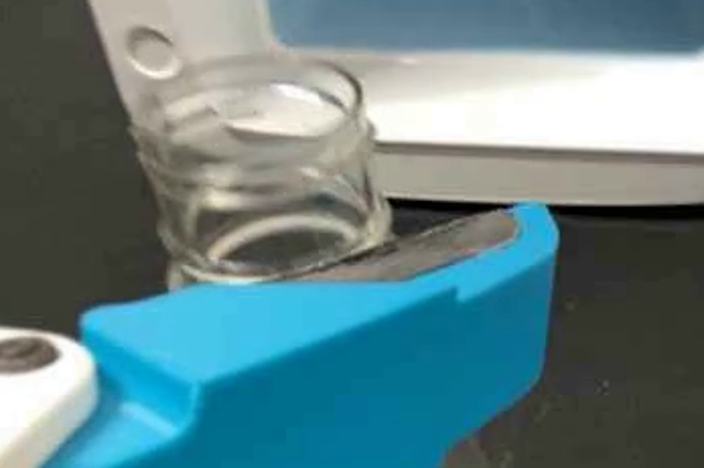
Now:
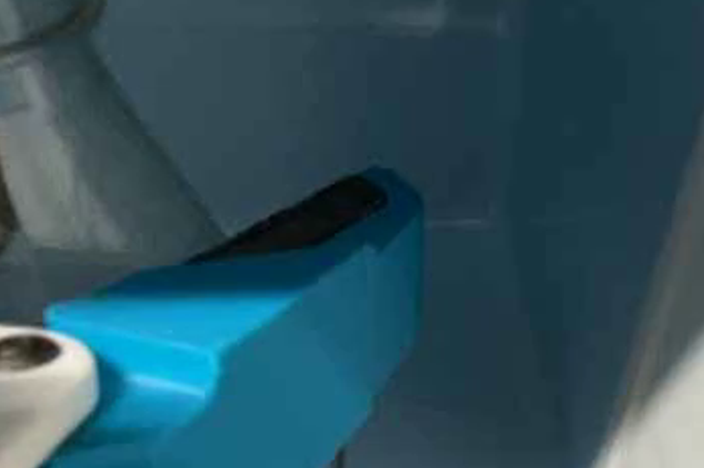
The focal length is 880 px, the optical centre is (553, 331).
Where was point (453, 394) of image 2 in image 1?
[638, 16]
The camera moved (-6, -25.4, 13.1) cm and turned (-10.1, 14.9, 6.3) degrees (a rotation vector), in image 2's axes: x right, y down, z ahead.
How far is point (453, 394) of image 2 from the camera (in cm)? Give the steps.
Same point in image 1: (638, 16)
Lens distortion: small
With the camera's turn undone = (638, 16) rotated by (10.1, -14.9, -6.3) degrees = (357, -175)
Disparity in y = -175 - 394 = -569 px
Pixels from centre = -175 - 331 = -506 px
Depth = (focal length * move down - pixels from centre * move ahead) / disparity = (880 * (-25.4) - (-506) * 13.1) / (-569) = (-22352 - (-6628.6)) / (-569) = -15723.4 / (-569) = 27.6 cm
